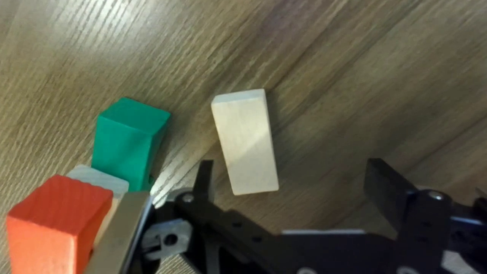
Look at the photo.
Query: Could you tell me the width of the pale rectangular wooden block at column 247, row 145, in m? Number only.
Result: 0.028
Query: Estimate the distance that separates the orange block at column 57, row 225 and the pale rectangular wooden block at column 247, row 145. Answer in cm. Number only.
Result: 9.3
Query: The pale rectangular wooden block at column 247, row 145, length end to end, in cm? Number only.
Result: 6.1
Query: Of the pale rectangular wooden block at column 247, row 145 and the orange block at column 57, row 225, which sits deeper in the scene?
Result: pale rectangular wooden block
